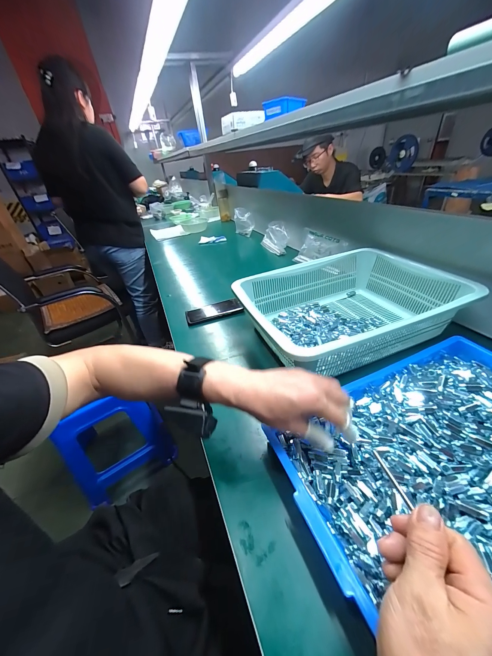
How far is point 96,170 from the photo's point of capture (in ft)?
3.781

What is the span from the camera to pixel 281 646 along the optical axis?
22.1cm

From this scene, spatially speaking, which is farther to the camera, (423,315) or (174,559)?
(423,315)

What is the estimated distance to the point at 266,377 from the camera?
31.3 centimetres

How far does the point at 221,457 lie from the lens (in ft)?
1.214

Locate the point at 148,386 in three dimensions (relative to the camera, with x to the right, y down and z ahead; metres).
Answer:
(-0.131, 0.078, 0.330)

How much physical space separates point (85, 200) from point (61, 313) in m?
0.683

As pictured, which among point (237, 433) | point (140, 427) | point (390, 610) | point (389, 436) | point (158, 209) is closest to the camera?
point (390, 610)

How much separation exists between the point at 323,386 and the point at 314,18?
6.233 feet

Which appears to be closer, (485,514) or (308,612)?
(308,612)

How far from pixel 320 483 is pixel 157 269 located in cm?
101.6

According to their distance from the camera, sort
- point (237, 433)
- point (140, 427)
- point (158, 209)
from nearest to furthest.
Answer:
point (237, 433)
point (140, 427)
point (158, 209)

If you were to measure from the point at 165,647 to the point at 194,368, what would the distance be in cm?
34.6

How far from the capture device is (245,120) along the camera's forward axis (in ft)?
3.309

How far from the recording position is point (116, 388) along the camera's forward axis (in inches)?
13.15

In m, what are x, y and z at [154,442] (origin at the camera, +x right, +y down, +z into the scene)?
(-0.384, 0.480, 1.029)

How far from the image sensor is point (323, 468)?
321 mm

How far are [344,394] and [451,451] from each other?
0.153 meters

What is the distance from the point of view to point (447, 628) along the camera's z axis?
0.150 m

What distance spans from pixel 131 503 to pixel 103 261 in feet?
4.312

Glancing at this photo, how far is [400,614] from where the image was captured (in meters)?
0.162

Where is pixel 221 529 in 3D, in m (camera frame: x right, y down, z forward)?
(-0.039, 0.324, 0.395)
